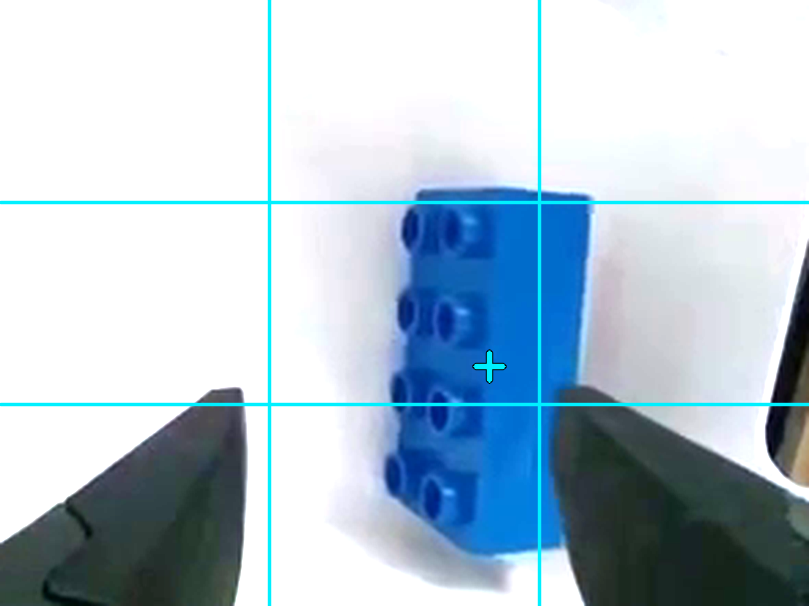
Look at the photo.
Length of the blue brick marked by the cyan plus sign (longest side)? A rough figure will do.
68 millimetres
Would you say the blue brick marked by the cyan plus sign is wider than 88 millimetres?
no
